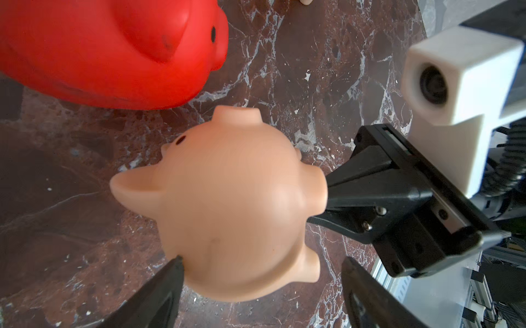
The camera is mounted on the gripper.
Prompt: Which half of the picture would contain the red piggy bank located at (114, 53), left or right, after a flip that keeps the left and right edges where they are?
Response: left

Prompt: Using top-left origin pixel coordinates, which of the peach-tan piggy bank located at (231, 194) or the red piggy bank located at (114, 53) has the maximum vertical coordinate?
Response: the peach-tan piggy bank

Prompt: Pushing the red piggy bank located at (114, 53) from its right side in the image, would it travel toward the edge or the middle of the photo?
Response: the edge

